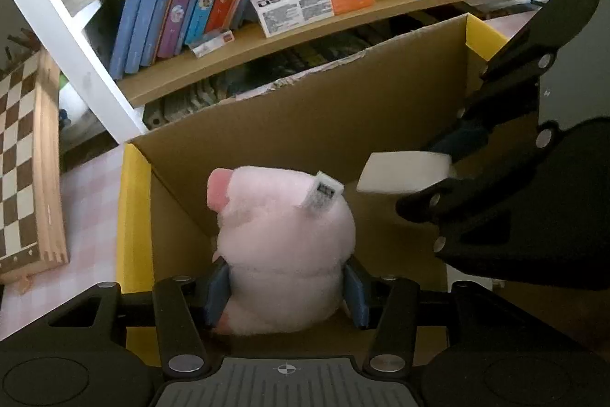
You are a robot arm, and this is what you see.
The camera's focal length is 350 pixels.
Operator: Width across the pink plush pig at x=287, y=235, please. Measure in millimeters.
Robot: ~55 millimeters
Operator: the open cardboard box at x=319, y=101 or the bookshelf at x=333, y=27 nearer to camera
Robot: The open cardboard box
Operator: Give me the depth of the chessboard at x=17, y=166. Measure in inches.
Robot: ~11.5 inches
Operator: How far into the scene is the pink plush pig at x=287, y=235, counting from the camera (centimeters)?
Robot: ~12.9 centimeters
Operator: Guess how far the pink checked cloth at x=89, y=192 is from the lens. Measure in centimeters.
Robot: ~36.2 centimeters
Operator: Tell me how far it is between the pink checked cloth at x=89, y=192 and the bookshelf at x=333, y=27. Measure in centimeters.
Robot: ~35.2 centimeters
